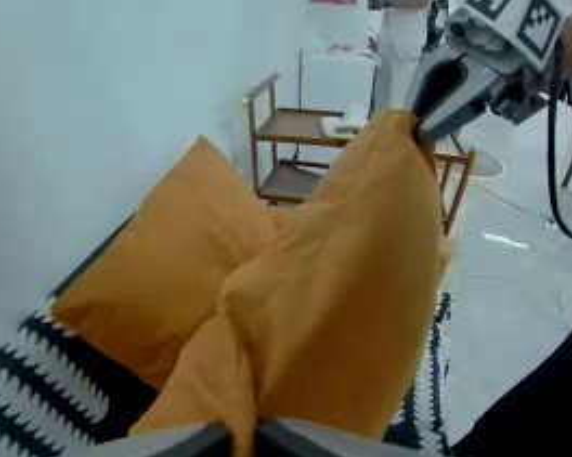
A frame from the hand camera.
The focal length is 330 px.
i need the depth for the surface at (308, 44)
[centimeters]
I'd say 121.7 centimeters.
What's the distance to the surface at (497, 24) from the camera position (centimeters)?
I'd estimate 26.6 centimeters.
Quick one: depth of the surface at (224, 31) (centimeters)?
Estimated at 87.5 centimeters.
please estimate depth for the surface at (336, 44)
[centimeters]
It's 121.7 centimeters away.
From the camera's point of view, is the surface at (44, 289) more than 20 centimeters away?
Yes.
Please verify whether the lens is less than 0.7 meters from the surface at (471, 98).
Yes.
